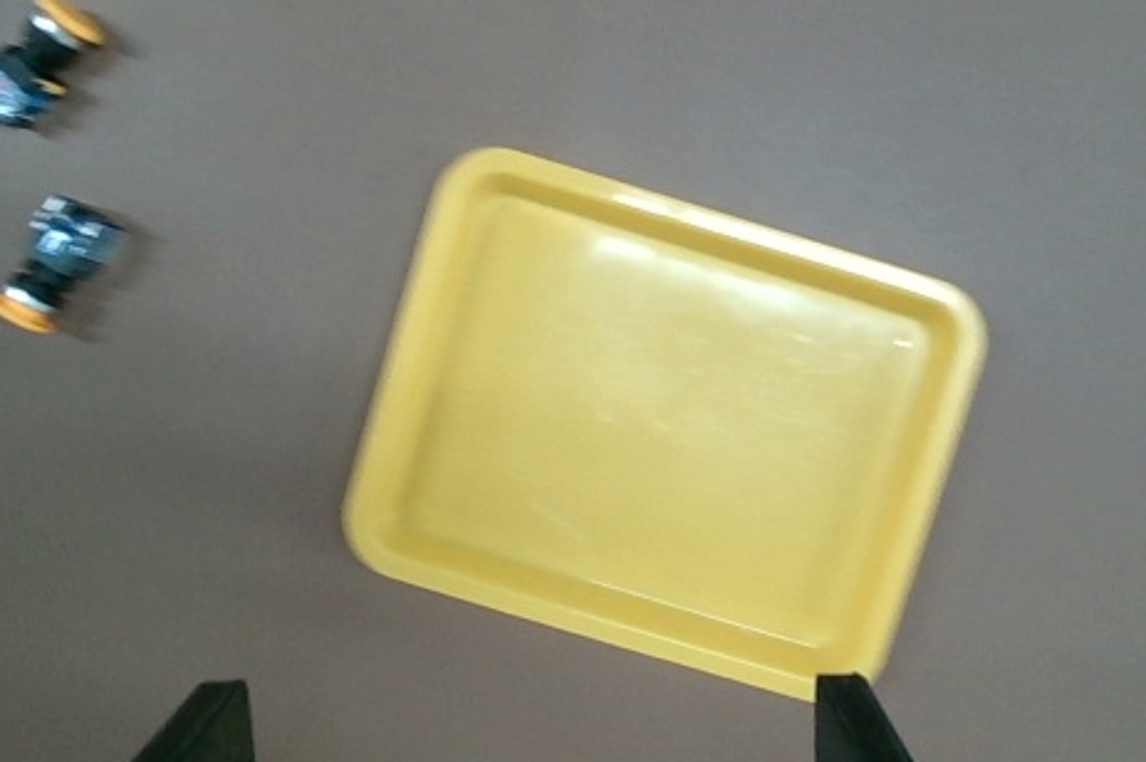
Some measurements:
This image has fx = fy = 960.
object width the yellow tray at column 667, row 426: 332 mm
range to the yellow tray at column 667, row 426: 588 mm
